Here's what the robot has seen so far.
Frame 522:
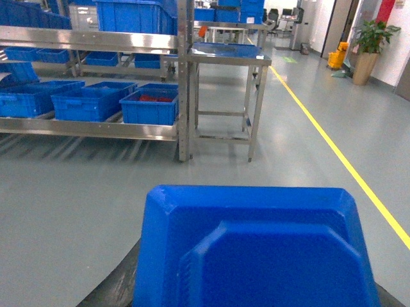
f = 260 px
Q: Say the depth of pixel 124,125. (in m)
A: 1.71 meters
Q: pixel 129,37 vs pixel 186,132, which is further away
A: pixel 186,132
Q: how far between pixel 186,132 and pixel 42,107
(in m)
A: 1.02 meters
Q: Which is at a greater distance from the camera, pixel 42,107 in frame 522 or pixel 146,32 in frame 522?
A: pixel 42,107 in frame 522
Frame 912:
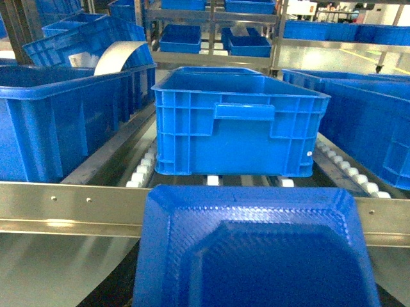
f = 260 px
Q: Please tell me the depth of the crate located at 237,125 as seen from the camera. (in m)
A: 0.46 meters
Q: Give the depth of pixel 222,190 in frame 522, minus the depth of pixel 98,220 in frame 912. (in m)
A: -0.36 meters
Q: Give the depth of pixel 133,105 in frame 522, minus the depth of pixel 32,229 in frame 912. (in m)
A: 1.25 meters
